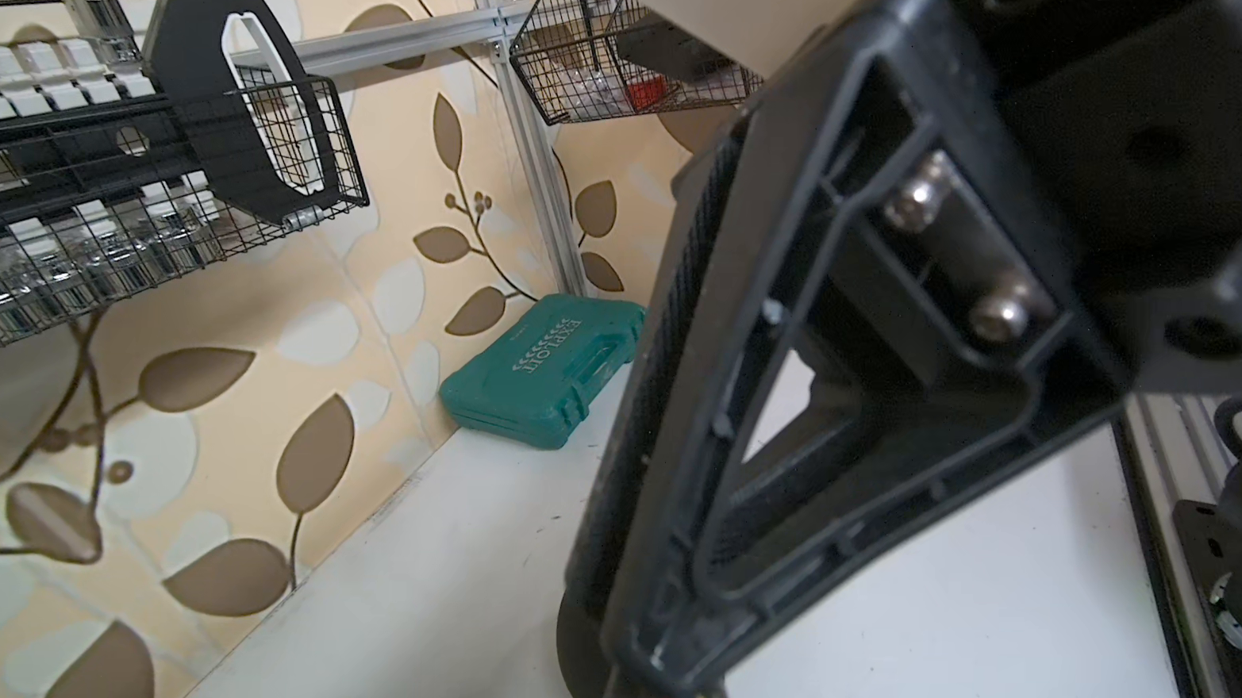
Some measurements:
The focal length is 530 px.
Prompt: Width of the green tool case at <523, 391> please. I need it in inches. Roughly is fine. Number only.
Response: 9

Prompt: Depth of the green tool case at <523, 391> from the viewer? I need it in inches. Roughly is fine. Number only.
Response: 25

